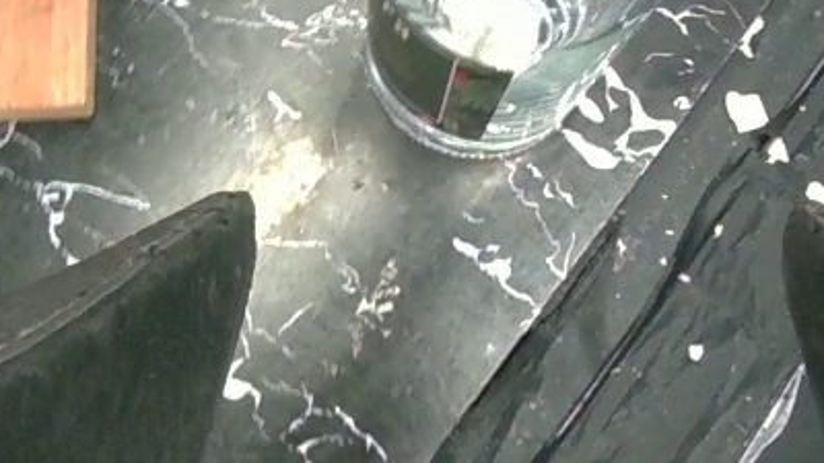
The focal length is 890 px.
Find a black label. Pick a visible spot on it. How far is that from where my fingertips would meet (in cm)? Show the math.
Where the fingertips would meet: at (515, 215), depth ≈ 14.9 cm
Black label: at (452, 89), depth ≈ 28.4 cm
Forward = object depth - fingertip depth = 28.4 - 14.9 = 13.5 cm
Right of the fingertips ≈ -2.2 cm
Down from the fingertips ≈ -2.4 cm
Straight-line distance = √(forward² + right² + down²) = √(13.5² + (-2.2)² + (-2.4)²) = 13.9 cm
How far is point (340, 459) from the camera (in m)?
0.326
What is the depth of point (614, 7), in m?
0.244
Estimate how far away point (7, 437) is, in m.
0.080
